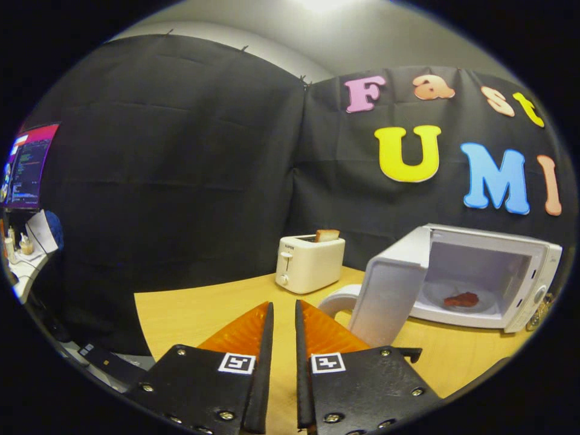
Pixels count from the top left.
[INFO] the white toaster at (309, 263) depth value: 47.6 centimeters
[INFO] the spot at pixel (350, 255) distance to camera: 81.9 centimeters
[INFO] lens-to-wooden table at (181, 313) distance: 31.2 centimeters
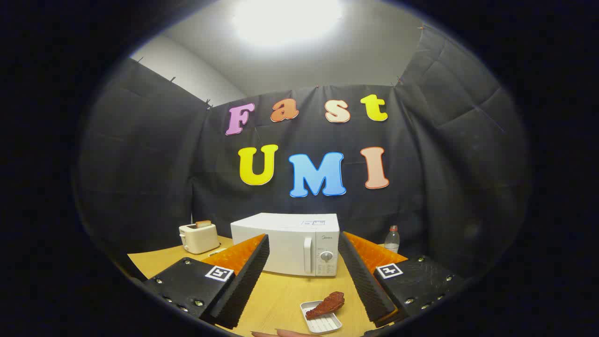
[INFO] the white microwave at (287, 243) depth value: 45.7 centimeters
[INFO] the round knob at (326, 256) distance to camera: 42.7 centimeters
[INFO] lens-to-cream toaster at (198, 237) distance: 56.3 centimeters
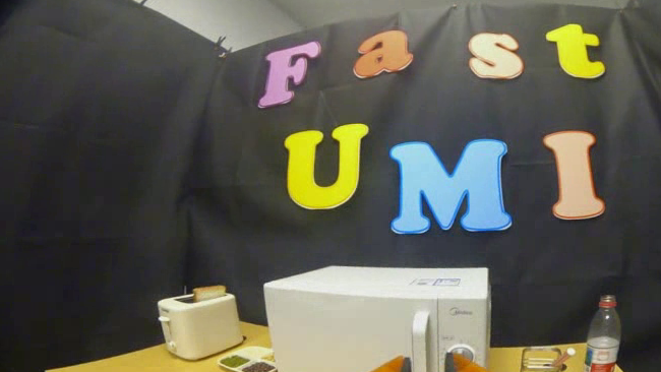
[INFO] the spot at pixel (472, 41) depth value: 101.4 centimeters
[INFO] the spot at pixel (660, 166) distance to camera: 60.6 centimeters
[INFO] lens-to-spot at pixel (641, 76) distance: 67.8 centimeters
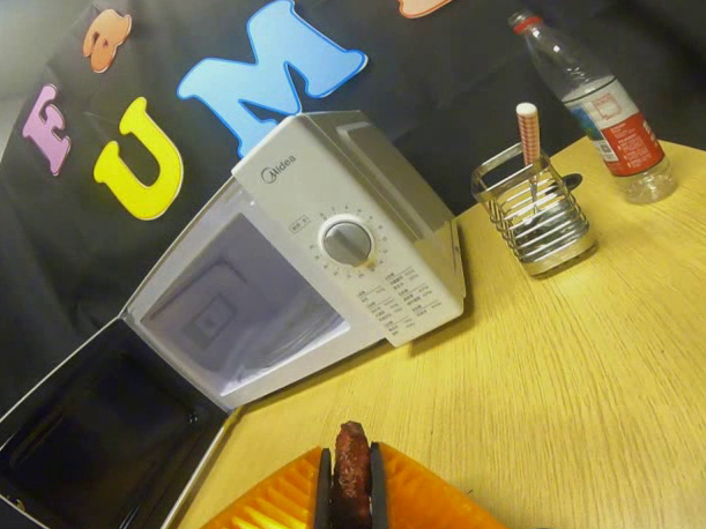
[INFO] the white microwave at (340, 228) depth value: 29.8 centimeters
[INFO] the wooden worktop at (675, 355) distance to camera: 14.5 centimeters
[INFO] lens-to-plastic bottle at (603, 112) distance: 24.0 centimeters
